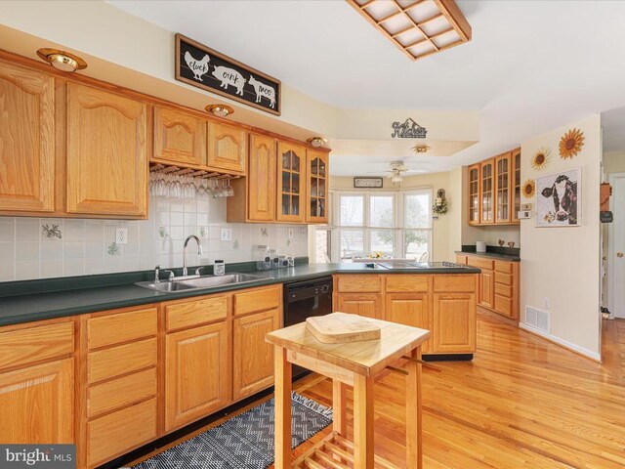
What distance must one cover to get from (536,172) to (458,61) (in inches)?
98.9

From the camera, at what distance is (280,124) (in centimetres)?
273

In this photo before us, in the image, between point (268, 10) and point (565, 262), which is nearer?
point (268, 10)

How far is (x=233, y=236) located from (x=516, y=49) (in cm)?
254

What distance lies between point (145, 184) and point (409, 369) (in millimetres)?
1884

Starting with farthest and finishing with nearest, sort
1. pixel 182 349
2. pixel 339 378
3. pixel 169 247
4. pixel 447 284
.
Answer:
pixel 447 284, pixel 169 247, pixel 182 349, pixel 339 378

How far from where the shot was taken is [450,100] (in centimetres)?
293

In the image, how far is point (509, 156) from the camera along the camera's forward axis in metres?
4.62

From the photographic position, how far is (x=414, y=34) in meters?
1.85

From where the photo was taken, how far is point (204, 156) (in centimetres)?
241

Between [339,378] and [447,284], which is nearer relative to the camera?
[339,378]

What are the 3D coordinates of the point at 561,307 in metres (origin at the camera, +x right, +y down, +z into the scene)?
(2.79, 0.82, 3.66)

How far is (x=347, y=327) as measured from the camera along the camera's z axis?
1377mm

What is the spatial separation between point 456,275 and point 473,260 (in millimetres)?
2393

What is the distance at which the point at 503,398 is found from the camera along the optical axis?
2.47 meters

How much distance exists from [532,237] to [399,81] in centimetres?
283

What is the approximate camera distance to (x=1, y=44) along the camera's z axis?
153 centimetres

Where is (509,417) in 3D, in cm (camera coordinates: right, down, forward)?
(133, 124, 221)

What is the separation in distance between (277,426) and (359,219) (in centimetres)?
547

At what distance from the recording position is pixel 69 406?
5.08 ft

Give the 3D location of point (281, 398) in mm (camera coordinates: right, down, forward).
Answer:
(-133, 707, 1407)

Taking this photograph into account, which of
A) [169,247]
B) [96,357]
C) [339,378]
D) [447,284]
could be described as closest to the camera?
[339,378]

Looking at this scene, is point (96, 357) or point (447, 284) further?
point (447, 284)
